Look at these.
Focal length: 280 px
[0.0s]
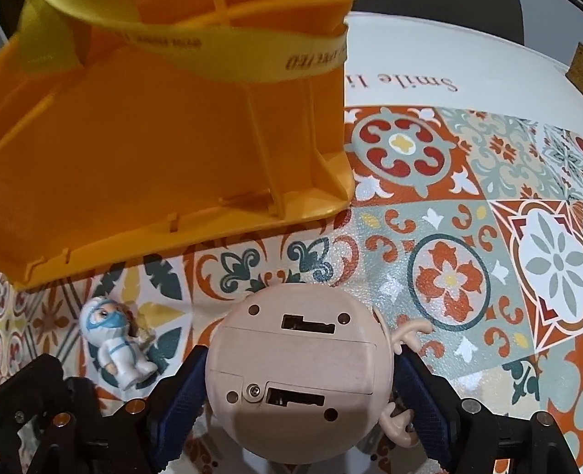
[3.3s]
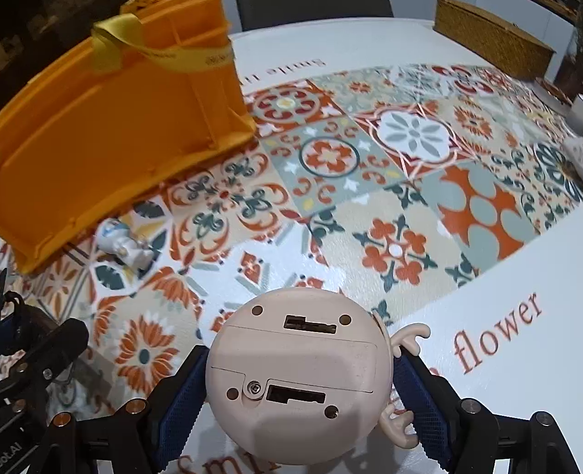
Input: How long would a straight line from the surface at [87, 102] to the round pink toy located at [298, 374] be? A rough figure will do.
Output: ~0.21 m
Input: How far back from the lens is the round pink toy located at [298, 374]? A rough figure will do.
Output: ~0.08 m
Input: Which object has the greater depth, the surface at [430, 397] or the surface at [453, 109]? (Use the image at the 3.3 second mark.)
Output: the surface at [453, 109]
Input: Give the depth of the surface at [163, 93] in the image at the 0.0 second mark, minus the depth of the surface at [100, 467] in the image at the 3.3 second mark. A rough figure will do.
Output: -0.04 m
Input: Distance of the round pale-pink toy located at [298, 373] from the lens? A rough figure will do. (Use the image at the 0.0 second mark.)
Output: ~0.09 m
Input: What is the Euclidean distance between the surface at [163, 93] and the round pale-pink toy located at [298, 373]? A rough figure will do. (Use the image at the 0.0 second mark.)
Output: ~0.10 m
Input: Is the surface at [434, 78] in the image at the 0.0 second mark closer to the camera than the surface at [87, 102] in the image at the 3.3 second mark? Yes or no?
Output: no
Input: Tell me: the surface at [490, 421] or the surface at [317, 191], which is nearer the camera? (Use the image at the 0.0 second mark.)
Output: the surface at [490, 421]
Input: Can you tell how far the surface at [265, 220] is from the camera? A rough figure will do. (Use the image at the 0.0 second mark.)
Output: ~0.14 m
